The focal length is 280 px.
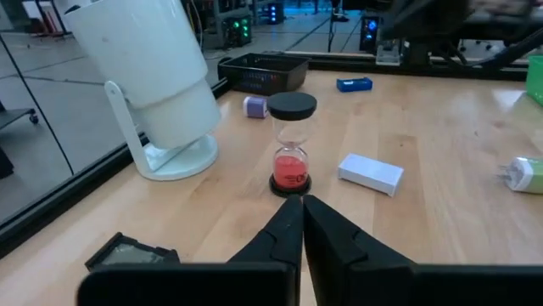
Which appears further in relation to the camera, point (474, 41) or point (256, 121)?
point (474, 41)

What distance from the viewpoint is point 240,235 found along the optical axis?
24.6 cm

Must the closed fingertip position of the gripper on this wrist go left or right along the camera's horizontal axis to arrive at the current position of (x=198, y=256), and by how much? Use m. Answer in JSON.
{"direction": "left", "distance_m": 0.073}

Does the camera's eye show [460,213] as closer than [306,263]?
No

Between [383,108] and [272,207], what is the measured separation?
292 mm

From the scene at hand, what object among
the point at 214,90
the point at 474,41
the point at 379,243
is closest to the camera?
the point at 379,243

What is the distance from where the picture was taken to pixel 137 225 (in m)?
0.261

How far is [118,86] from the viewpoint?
256 millimetres

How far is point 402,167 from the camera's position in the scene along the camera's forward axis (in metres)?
0.319

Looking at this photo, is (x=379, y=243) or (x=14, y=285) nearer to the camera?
(x=379, y=243)

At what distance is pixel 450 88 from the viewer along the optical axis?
516 mm

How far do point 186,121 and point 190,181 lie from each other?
70 mm

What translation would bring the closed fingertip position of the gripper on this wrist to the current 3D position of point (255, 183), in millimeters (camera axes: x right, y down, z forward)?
(-30, 11, 198)

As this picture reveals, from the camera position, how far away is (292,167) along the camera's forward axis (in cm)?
27.6

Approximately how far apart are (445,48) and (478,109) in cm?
21.9

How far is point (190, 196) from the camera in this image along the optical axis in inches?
11.53

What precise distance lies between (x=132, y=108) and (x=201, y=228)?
139mm

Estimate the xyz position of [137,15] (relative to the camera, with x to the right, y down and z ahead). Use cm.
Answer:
(-11.6, -11.9, 23.1)

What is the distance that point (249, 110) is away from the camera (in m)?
0.440

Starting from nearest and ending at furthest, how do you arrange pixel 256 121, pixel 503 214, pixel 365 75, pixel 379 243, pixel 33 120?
pixel 379 243, pixel 503 214, pixel 256 121, pixel 365 75, pixel 33 120

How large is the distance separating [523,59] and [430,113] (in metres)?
0.305

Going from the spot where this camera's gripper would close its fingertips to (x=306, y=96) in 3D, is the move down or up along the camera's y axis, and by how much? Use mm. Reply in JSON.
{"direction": "up", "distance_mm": 74}

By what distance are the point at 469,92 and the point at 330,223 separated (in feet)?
1.840

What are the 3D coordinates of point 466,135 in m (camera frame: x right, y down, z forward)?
(0.263, -0.028, 0.371)

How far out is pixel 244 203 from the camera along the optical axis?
0.918 feet

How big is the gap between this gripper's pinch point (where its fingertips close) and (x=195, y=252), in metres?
0.157

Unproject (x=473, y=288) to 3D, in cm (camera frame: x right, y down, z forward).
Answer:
(2.6, 1.7, 3.5)
